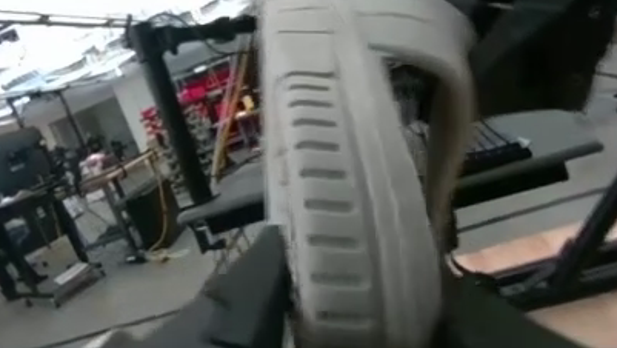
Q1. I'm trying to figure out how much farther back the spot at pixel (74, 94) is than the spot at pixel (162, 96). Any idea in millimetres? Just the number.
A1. 3821

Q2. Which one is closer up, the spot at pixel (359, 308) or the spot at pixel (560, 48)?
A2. spot at pixel (359, 308)

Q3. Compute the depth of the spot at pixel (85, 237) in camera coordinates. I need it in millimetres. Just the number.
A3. 4293

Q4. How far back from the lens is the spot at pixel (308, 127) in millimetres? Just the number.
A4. 94

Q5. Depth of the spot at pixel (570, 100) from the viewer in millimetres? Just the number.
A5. 195

